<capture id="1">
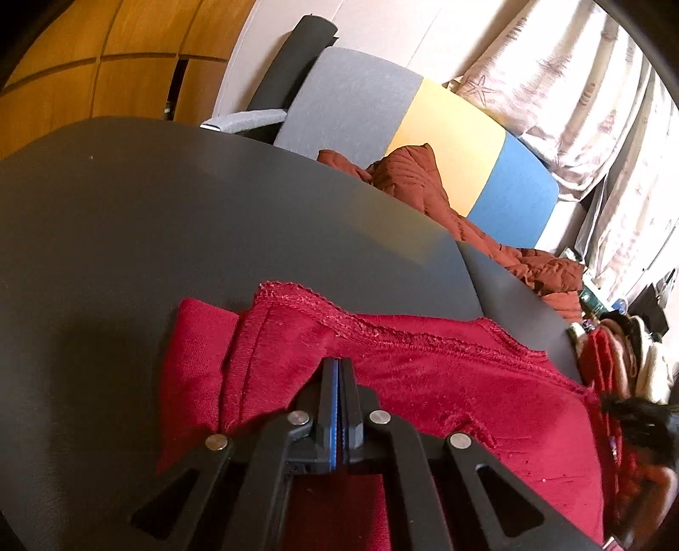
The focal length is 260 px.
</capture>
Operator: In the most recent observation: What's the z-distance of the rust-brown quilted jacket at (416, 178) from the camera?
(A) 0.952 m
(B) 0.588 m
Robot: B
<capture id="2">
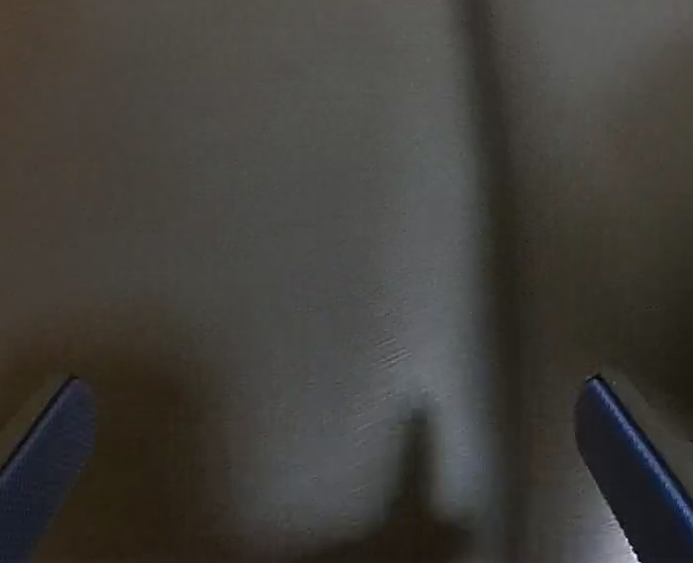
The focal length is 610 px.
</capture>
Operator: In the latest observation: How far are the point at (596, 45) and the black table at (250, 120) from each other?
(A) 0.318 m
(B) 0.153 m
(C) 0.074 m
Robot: B
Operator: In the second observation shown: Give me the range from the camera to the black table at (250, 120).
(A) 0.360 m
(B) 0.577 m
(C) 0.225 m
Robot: C
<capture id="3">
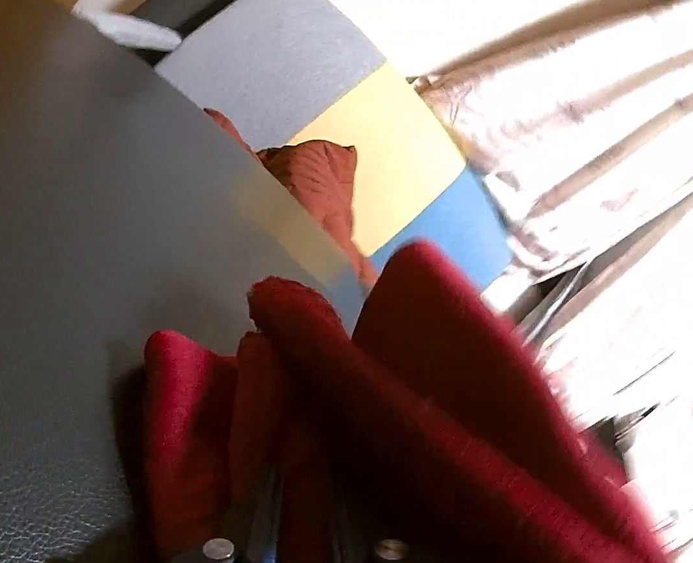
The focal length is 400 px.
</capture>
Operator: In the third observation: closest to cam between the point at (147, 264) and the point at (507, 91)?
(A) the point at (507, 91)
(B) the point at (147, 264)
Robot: B
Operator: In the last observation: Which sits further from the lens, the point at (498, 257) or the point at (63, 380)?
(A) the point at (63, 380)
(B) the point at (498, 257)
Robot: B
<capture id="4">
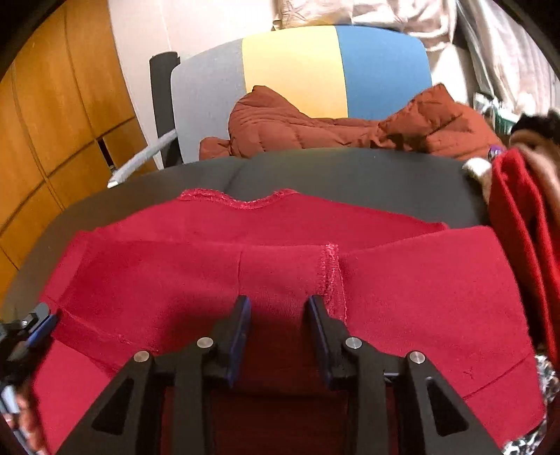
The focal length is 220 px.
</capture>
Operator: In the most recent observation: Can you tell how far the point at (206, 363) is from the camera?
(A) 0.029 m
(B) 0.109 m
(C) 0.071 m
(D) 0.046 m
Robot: C
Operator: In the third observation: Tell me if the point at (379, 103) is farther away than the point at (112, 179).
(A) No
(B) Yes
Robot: B
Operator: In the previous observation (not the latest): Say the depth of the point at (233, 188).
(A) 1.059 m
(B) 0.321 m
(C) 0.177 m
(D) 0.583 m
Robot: B
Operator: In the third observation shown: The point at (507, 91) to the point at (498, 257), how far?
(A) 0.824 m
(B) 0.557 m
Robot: B
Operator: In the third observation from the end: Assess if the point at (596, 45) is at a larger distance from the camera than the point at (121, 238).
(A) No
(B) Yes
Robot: B
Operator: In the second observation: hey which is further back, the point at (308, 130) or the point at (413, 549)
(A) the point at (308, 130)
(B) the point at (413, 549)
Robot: A
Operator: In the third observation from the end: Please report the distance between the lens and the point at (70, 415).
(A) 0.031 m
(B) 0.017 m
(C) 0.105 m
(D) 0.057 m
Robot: C
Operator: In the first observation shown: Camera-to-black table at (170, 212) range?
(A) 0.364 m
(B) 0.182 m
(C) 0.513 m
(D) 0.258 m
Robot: B
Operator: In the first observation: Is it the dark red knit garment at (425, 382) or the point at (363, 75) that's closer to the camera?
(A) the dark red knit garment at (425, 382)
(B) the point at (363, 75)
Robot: A
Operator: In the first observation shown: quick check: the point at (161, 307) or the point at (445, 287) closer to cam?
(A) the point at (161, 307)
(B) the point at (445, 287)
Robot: A
